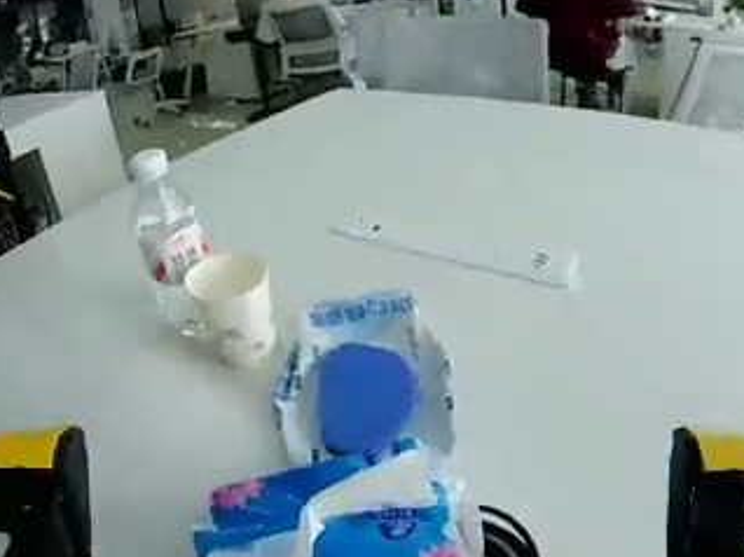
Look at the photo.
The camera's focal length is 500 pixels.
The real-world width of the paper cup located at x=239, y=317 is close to 0.057 m.
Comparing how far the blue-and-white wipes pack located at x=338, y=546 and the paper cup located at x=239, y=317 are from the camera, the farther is the paper cup.
